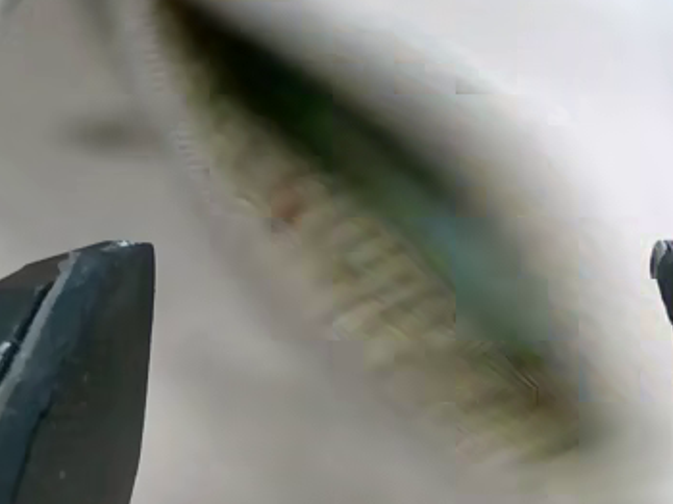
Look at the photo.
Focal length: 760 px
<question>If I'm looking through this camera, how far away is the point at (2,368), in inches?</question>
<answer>2.5 in</answer>
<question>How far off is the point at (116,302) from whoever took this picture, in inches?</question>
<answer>3.2 in</answer>
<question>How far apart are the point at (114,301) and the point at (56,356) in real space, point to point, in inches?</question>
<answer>0.6 in</answer>
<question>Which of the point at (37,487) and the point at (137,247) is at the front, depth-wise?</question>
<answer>The point at (37,487)</answer>
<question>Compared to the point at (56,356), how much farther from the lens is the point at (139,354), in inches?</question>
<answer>1.0 in</answer>
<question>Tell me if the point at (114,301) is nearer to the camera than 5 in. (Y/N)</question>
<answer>Y</answer>
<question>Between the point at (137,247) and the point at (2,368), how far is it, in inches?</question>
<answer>1.2 in</answer>
